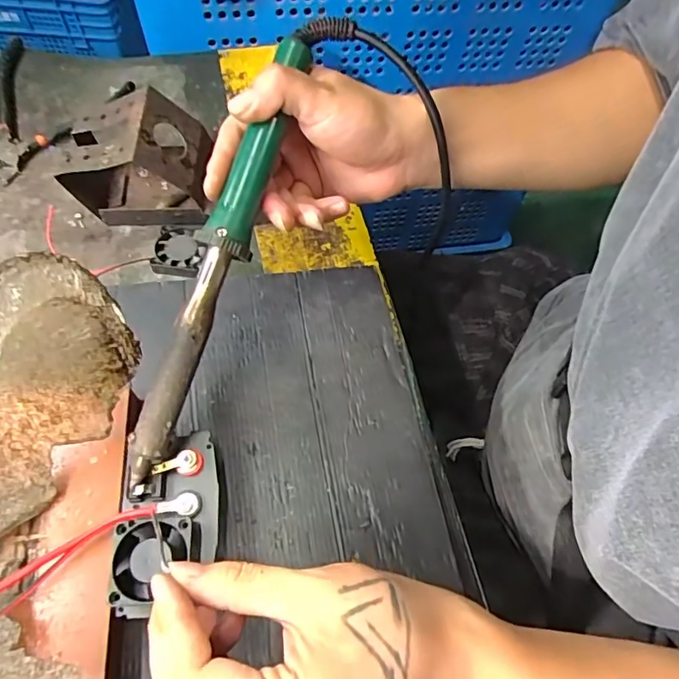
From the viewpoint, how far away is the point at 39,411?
28.3 centimetres

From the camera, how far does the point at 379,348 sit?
0.378 m

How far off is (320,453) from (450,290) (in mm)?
305

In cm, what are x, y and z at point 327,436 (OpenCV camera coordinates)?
(-0.8, 6.4, 34.5)

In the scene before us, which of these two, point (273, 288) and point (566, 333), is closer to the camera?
point (273, 288)

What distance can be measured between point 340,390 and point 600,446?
0.534 ft

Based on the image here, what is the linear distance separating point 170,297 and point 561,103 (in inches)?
11.99

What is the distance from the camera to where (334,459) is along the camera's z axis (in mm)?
338

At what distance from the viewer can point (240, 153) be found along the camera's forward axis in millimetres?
294

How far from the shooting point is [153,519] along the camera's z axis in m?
0.281

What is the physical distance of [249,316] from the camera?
382 millimetres

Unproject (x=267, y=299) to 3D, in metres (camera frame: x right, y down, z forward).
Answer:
(-0.054, -0.030, 0.392)

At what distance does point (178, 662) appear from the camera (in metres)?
0.193

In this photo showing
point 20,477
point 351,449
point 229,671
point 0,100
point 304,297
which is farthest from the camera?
point 0,100

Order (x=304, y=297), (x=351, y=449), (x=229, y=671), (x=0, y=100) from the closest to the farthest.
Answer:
(x=229, y=671) → (x=351, y=449) → (x=304, y=297) → (x=0, y=100)

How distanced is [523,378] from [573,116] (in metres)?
0.204

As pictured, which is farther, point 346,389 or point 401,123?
point 346,389

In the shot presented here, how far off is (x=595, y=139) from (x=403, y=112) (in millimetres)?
143

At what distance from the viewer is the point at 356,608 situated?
0.214m

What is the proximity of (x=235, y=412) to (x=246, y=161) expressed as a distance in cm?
16.0

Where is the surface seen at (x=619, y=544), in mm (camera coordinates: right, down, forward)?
(140, 102, 262)

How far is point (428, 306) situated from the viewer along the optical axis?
585mm

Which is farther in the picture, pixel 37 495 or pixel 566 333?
pixel 566 333
